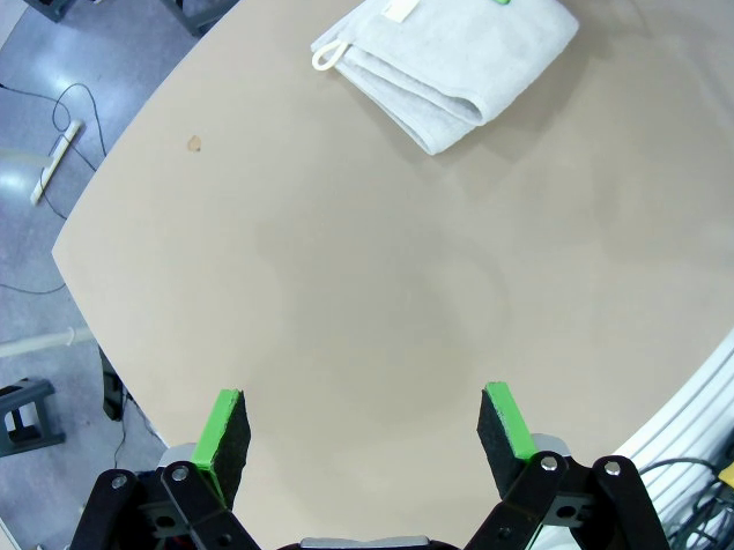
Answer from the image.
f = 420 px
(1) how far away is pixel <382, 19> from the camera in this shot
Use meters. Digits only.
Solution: 0.349
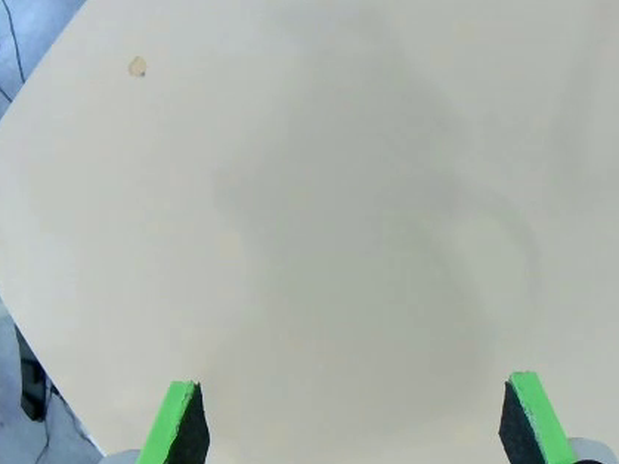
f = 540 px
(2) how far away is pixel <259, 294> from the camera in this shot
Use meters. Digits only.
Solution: 0.376
